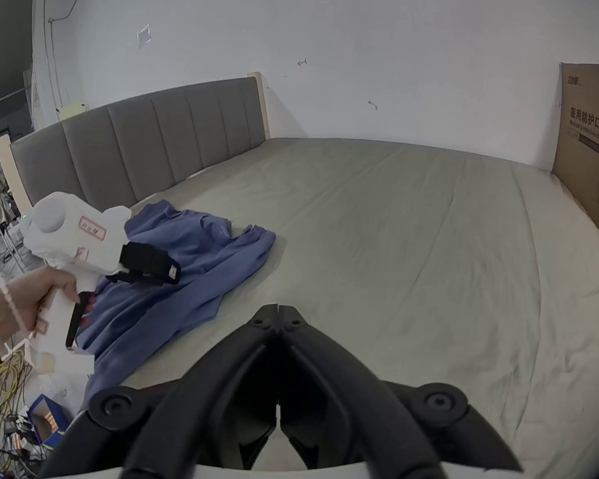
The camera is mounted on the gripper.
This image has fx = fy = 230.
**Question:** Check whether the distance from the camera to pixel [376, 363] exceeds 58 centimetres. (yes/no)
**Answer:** No.

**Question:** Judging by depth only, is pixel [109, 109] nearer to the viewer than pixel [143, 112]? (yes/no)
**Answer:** Yes.

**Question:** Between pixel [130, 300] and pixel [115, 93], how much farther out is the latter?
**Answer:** Approx. 135 centimetres.

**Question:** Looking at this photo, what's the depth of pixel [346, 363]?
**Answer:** Approx. 7 centimetres.

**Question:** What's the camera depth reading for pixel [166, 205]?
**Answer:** Approx. 58 centimetres.

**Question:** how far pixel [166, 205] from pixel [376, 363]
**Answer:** Approx. 62 centimetres.

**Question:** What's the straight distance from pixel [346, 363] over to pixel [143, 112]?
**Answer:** Approx. 85 centimetres.

